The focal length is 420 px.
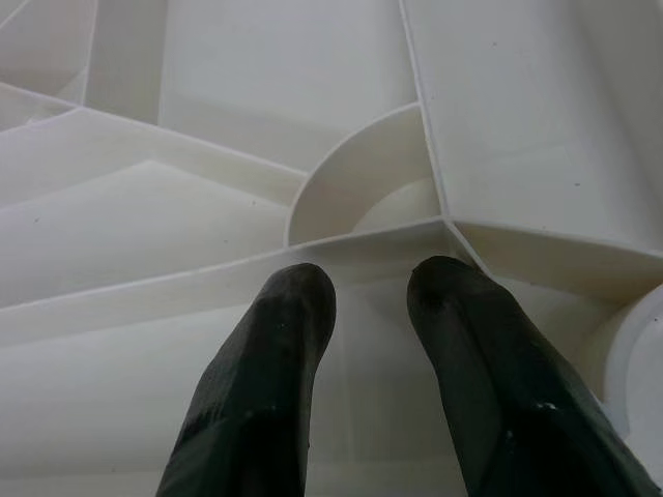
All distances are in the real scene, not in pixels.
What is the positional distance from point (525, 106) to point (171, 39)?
0.476ft

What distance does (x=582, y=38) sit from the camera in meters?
0.127

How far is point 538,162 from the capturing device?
0.115 metres

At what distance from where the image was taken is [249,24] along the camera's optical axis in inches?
6.60

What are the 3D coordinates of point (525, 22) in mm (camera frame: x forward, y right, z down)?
(132, 60, -71)

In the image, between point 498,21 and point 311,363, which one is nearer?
point 311,363

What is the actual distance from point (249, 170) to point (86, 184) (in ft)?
0.222

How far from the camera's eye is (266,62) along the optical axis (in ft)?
0.515

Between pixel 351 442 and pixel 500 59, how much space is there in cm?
11.8

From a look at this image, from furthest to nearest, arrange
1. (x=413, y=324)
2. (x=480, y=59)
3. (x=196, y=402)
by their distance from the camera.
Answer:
(x=480, y=59) > (x=413, y=324) > (x=196, y=402)

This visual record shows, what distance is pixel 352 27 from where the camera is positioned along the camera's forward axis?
149 millimetres

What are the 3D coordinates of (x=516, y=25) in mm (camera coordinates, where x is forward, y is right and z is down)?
(132, 57, -70)

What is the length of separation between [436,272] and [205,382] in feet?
0.160

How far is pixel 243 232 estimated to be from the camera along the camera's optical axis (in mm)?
134

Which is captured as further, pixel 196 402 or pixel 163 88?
pixel 163 88

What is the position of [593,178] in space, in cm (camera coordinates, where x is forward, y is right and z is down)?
(11.0, 6.7, -1.8)

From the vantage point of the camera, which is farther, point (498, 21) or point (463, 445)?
point (498, 21)

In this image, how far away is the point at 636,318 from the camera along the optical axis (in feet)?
0.270

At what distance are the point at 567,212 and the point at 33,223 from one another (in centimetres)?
18.7

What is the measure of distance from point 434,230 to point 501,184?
24 millimetres

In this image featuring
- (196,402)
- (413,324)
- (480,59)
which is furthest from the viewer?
(480,59)

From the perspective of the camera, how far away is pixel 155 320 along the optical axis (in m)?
0.140

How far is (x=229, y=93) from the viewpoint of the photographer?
0.156 metres
